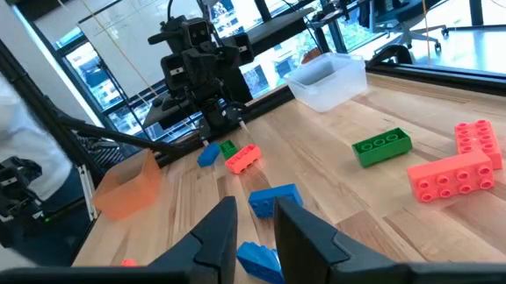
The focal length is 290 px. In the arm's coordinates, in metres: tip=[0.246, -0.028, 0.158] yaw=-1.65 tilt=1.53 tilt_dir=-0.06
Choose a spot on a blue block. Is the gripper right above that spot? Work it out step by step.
Blue block: at (258, 259)
Going straight down, the gripper lands: below the image
Error right in the image ≈ -0.048 m
Error up in the image ≈ 0.130 m
Image right, in the arm's axes = (cos(yaw), sin(yaw)) = (cos(-1.65), sin(-1.65)) = (-0.079, -0.997)
Image up, in the arm's axes = (-sin(yaw), cos(yaw)) = (0.997, -0.079)
Move = error right × image right + error up × image up = -0.048 × (-0.079, -0.997) + 0.130 × (0.997, -0.079) = (0.133, 0.038) m
New position = tip + move = (0.246, -0.028) + (0.133, 0.038) = (0.379, 0.010) m
Distance to move = √(0.133² + 0.038²) = 0.138 m
Lined up (within 0.02 m)? 0.138 ≥ 0.02, so no
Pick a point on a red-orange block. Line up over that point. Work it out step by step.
Red-orange block: at (459, 174)
Going straight down, the gripper lands: below the image
Error right in the image ≈ 0.158 m
Error up in the image ≈ 0.144 m
Image right, in the arm's axes = (cos(yaw), sin(yaw)) = (cos(-1.65), sin(-1.65)) = (-0.079, -0.997)
Image up, in the arm's axes = (-sin(yaw), cos(yaw)) = (0.997, -0.079)
Move = error right × image right + error up × image up = 0.158 × (-0.079, -0.997) + 0.144 × (0.997, -0.079) = (0.131, -0.169) m
New position = tip + move = (0.246, -0.028) + (0.131, -0.169) = (0.377, -0.197) m
Distance to move = √(0.131² + (-0.169)²) = 0.214 m
Already lined up (within 0.02 m)? 0.214 ≥ 0.02, so no
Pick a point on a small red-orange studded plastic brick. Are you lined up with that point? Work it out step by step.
Small red-orange studded plastic brick: at (249, 154)
Going straight down, the gripper lands: below the image
Error right in the image ≈ -0.043 m
Error up in the image ≈ 0.398 m
Image right, in the arm's axes = (cos(yaw), sin(yaw)) = (cos(-1.65), sin(-1.65)) = (-0.079, -0.997)
Image up, in the arm's axes = (-sin(yaw), cos(yaw)) = (0.997, -0.079)
Move = error right × image right + error up × image up = -0.043 × (-0.079, -0.997) + 0.398 × (0.997, -0.079) = (0.400, 0.011) m
New position = tip + move = (0.246, -0.028) + (0.400, 0.011) = (0.646, -0.017) m
Distance to move = √(0.400² + 0.011²) = 0.400 m
Lined up (within 0.02 m)? 0.400 ≥ 0.02, so no
